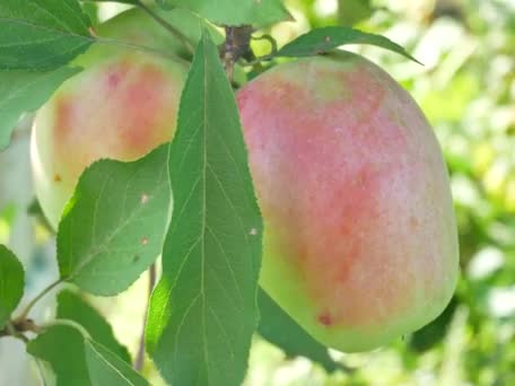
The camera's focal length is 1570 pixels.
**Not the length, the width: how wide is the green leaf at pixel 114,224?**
1.1 inches

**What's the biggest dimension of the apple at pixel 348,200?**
3.0 inches

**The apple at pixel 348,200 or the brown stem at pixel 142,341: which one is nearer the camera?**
the apple

